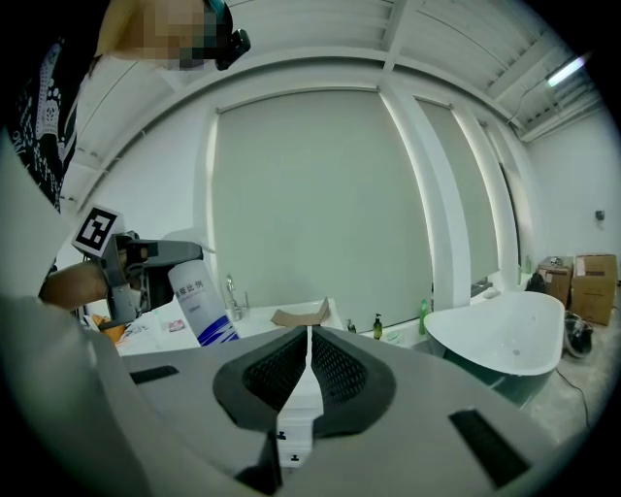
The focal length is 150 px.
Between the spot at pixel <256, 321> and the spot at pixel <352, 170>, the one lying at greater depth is the spot at pixel <352, 170>.
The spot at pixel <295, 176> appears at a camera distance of 925 millimetres.
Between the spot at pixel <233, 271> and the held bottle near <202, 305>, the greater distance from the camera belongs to the spot at pixel <233, 271>.
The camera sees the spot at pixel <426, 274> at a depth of 913 millimetres.
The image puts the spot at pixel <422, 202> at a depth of 909 millimetres.
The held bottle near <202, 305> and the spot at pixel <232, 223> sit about 886 millimetres from each other.
